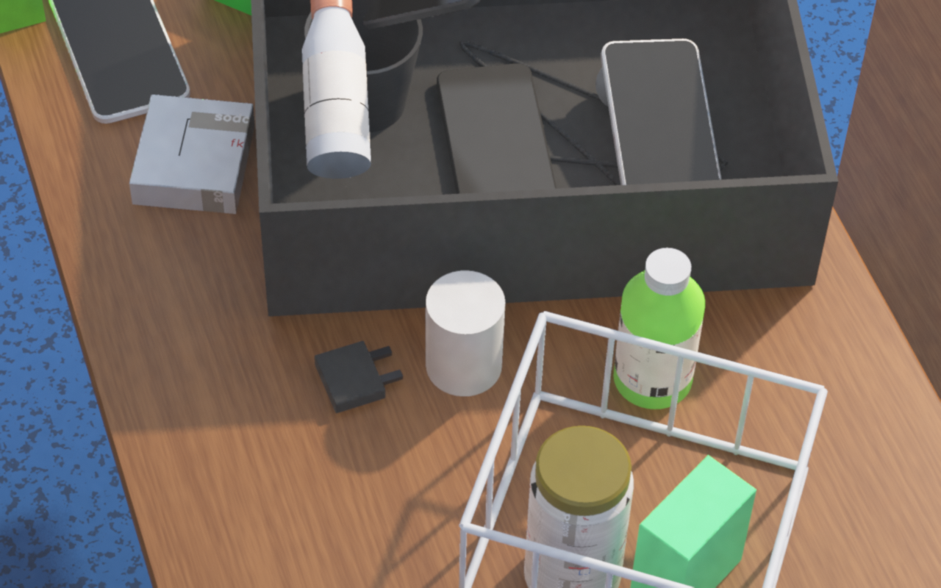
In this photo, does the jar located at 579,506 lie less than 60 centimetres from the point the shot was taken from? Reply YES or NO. NO
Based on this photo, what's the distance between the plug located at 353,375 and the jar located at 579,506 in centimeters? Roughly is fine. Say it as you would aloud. Twenty-six centimetres
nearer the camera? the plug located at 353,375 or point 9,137 The plug located at 353,375
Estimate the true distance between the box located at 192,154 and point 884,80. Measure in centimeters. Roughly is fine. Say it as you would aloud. Ninety-three centimetres
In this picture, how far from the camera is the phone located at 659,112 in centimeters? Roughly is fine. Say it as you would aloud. One hundred seventy-seven centimetres
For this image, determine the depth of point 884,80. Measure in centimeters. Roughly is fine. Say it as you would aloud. Two hundred forty-two centimetres
